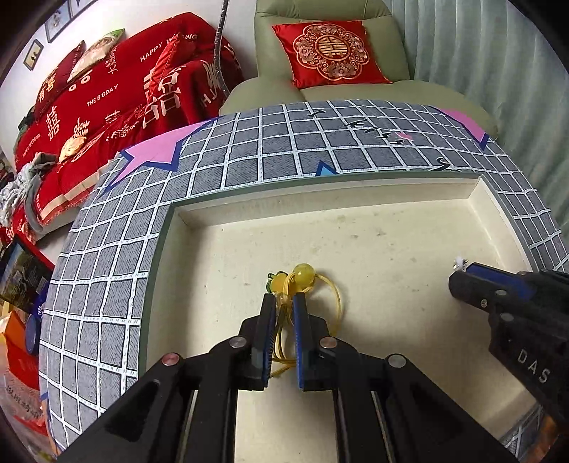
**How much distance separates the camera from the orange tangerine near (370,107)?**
I can't spot any orange tangerine.

**Where in the image can you see a cream tray?**
(356,228)

